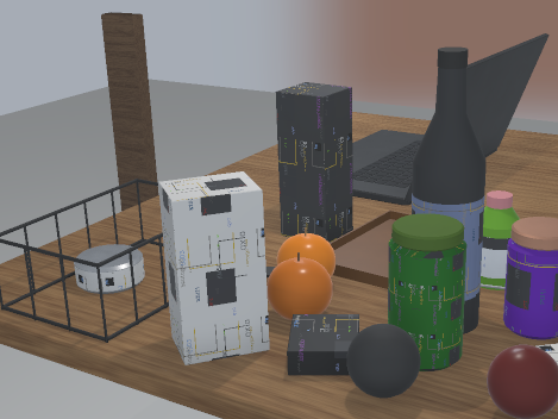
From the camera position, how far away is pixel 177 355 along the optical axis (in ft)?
3.141

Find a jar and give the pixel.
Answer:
(540,277)

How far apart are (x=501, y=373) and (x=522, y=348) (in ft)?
0.103

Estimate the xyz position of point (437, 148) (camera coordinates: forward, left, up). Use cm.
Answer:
(92.1, -16.0, 6.2)

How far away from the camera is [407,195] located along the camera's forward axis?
1.372 meters

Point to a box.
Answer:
(315, 160)

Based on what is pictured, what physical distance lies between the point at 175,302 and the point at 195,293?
0.036 m

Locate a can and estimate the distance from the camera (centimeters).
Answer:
(110, 273), 110.1 centimeters

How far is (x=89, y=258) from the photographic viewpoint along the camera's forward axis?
1.130 metres

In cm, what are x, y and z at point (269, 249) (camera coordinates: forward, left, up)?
(123.3, 1.3, -5.4)

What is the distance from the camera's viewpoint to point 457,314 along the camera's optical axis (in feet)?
2.920

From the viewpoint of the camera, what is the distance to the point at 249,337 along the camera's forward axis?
3.109ft

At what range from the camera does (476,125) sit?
146.0 cm

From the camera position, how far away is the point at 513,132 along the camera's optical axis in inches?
69.41

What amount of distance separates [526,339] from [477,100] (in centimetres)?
53.3

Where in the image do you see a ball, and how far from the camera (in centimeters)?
[524, 381], 78.3 centimeters

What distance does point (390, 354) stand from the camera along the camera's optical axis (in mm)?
825

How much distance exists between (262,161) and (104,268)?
58.7 centimetres
